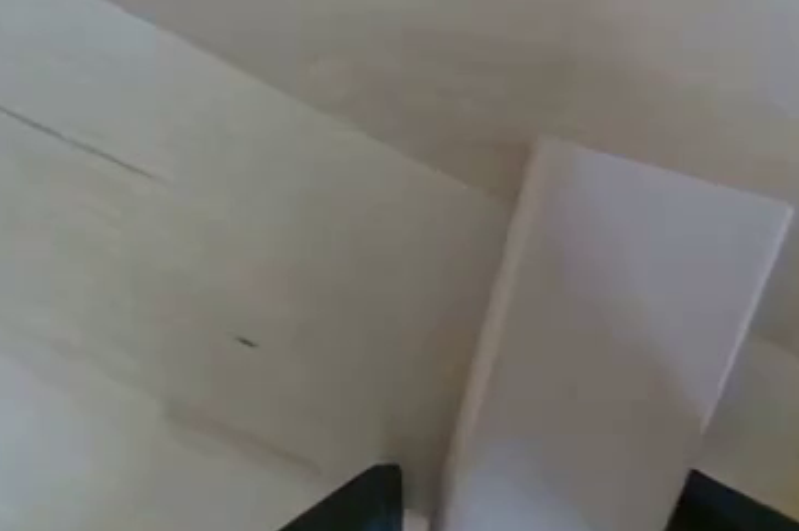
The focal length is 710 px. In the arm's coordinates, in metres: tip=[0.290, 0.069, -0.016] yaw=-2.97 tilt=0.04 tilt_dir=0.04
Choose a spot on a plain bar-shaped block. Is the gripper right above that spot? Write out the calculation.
Plain bar-shaped block: at (615, 385)
Going straight down, the gripper lands at: (537, 486)
Gap right in the picture ≈ 0.008 m
Gap up in the picture ≈ 0.024 m
Picture right, in the arm's axes = (cos(yaw), sin(yaw)) = (cos(-2.97), sin(-2.97)) = (-0.985, -0.171)
Picture up, in the arm's axes = (-sin(yaw), cos(yaw)) = (0.171, -0.985)
Move = gap right * picture right + gap up * picture up = 0.008 * (-0.985, -0.171) + 0.024 * (0.171, -0.985) = (-0.004, -0.025) m
Goal = tip + move = (0.290, 0.069) + (-0.004, -0.025) = (0.286, 0.044) m
Length of the move = sqrt((-0.004)^2 + (-0.025)^2) = 0.025 m
Lined up (within 0.02 m)? 0.025 >= 0.02, so no
